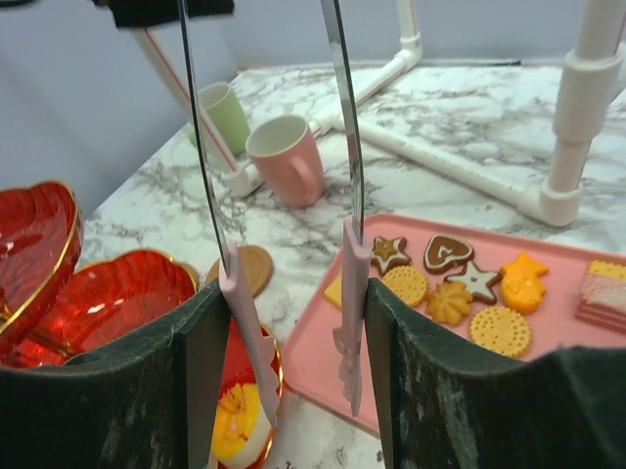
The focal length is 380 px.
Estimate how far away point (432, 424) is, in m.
0.071
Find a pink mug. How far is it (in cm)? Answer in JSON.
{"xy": [298, 168], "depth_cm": 43.4}
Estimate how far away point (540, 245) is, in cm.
36.3
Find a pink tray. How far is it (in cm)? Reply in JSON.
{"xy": [309, 354], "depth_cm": 37.8}
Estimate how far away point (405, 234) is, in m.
0.433
